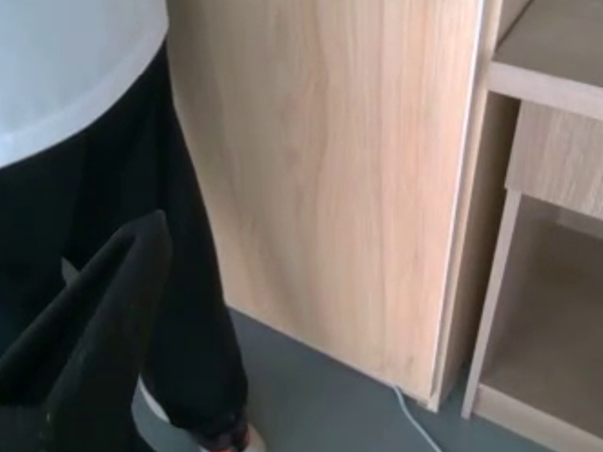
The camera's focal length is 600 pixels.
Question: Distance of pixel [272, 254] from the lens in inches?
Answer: Roughly 33.3 inches from the viewpoint.

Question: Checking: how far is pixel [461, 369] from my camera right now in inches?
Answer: 37.3 inches, roughly.

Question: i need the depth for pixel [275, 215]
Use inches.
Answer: I'd estimate 30.9 inches.

